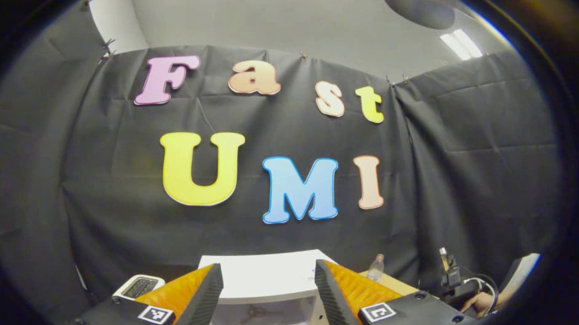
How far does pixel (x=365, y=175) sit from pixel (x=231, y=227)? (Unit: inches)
28.6in
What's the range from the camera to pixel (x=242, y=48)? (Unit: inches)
36.5in
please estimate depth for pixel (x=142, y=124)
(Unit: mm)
646mm
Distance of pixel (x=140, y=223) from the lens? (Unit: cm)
55.9cm
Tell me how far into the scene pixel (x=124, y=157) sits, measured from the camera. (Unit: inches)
23.0in
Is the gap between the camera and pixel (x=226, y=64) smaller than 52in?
yes
